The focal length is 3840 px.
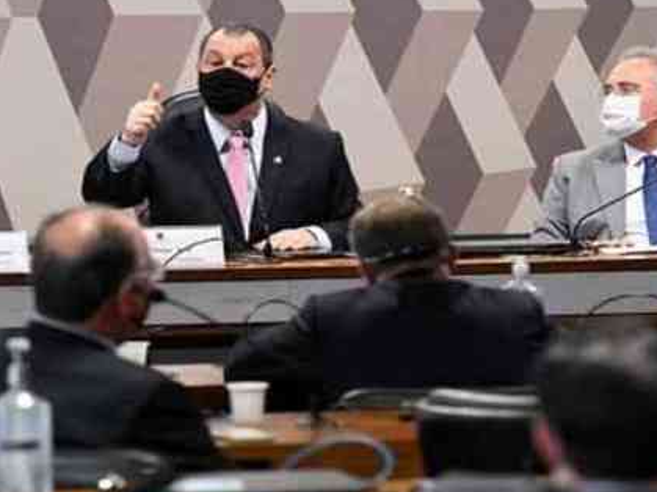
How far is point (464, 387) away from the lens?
27.5 feet

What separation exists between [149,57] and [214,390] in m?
5.38

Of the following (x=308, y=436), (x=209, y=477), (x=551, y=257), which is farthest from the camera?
(x=551, y=257)

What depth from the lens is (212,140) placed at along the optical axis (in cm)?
1227

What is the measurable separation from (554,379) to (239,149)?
789cm

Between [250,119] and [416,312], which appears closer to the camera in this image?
[416,312]

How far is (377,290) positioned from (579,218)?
410 centimetres

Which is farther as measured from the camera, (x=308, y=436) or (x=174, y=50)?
(x=174, y=50)

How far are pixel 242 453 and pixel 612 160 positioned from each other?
18.6 ft

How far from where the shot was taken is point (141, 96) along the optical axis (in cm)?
1408

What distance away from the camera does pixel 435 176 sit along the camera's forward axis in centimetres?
1492

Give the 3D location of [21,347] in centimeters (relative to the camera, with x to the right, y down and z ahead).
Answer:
(-53, 17, 659)

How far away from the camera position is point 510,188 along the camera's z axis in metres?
15.1

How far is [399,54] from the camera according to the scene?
1478 centimetres

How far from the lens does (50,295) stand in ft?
23.3

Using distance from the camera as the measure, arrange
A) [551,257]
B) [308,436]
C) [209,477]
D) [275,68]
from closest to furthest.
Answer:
[209,477] < [308,436] < [551,257] < [275,68]

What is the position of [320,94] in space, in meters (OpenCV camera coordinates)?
(-0.03, -0.57, 14.57)

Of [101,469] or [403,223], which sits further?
[403,223]

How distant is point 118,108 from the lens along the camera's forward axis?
14.0m

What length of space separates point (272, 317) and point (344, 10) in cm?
400

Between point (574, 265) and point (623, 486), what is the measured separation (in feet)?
22.2

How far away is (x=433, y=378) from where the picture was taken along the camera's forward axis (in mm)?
8508

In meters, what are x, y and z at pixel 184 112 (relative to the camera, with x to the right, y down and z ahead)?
(-0.47, -0.43, 12.38)
